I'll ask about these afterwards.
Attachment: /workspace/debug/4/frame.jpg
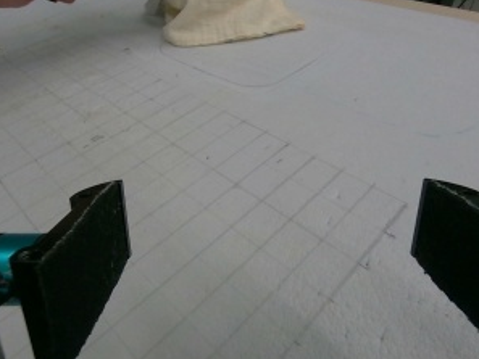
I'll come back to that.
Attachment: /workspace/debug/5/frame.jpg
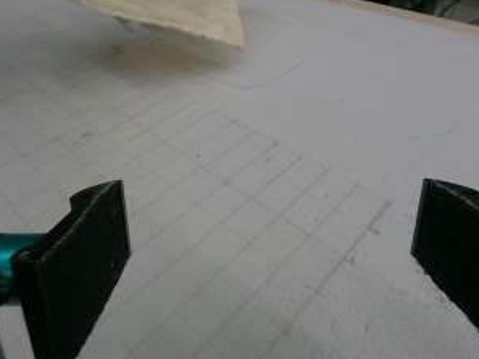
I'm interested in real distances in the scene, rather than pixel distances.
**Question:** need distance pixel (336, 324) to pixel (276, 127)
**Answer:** approximately 139 millimeters

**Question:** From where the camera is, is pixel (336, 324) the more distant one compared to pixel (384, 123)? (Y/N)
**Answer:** N

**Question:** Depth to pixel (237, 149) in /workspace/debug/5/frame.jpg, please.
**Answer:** approximately 228 millimeters

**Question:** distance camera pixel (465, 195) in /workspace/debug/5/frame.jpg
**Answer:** approximately 84 millimeters

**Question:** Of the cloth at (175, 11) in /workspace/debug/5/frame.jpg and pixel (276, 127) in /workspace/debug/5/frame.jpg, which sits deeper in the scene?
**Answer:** the cloth at (175, 11) in /workspace/debug/5/frame.jpg

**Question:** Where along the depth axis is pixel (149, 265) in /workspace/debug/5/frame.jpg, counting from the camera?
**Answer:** approximately 166 millimeters

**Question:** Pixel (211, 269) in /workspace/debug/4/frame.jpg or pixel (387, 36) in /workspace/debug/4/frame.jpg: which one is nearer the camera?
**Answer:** pixel (211, 269) in /workspace/debug/4/frame.jpg

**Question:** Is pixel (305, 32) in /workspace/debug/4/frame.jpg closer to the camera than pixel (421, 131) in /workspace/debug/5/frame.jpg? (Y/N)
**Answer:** N

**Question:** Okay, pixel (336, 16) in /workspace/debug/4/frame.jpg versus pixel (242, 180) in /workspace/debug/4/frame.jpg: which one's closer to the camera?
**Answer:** pixel (242, 180) in /workspace/debug/4/frame.jpg

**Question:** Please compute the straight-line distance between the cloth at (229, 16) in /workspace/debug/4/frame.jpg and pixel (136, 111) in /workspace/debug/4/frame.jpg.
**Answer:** approximately 164 millimeters

